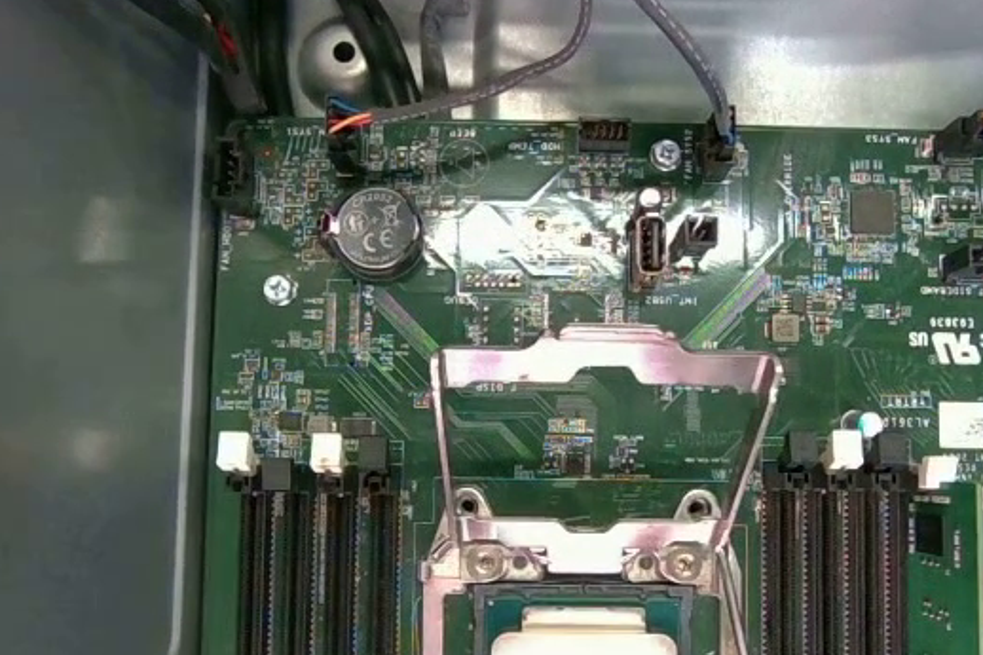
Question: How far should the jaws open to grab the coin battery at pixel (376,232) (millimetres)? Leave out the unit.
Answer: 23

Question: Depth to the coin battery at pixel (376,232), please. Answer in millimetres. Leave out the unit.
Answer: 179

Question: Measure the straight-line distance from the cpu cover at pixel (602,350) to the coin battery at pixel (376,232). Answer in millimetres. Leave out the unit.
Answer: 79

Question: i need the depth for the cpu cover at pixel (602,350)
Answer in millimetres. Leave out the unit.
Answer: 127

